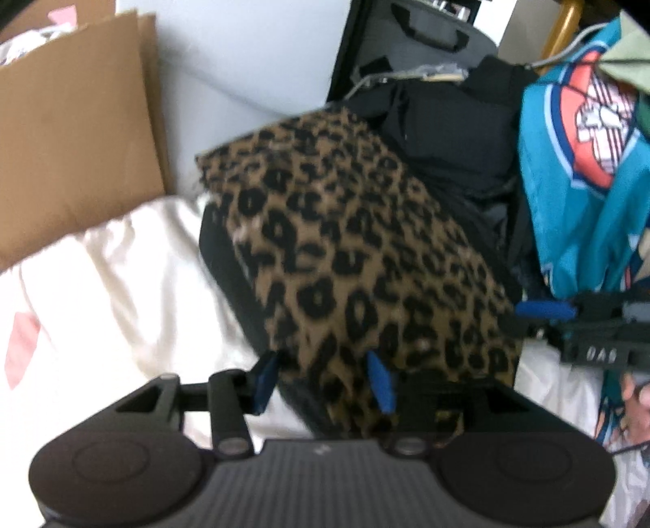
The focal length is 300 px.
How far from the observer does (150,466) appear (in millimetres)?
47

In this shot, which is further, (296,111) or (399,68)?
(399,68)

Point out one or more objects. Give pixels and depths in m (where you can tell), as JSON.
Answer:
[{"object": "cardboard box", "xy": [73, 134]}, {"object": "dark suitcase", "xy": [427, 32]}, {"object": "folded leopard-print garment", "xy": [345, 243], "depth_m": 0.185}]

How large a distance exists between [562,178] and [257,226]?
0.918 ft

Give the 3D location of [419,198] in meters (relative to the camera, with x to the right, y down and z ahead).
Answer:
(0.092, -0.083, 0.263)

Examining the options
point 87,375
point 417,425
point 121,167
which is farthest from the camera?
point 121,167

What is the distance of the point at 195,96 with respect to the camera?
0.772 feet

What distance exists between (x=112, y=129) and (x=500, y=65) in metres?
0.555

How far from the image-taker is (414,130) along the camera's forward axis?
349 mm

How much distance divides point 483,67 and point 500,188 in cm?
27.5

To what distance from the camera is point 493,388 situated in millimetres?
79

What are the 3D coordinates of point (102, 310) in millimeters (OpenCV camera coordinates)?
(-180, 20, 196)

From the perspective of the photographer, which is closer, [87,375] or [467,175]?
[87,375]

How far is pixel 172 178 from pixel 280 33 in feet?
0.648

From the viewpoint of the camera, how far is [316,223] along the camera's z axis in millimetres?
190

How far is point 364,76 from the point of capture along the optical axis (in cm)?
45.5

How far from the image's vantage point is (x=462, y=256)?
235 mm

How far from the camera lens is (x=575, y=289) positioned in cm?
26.4
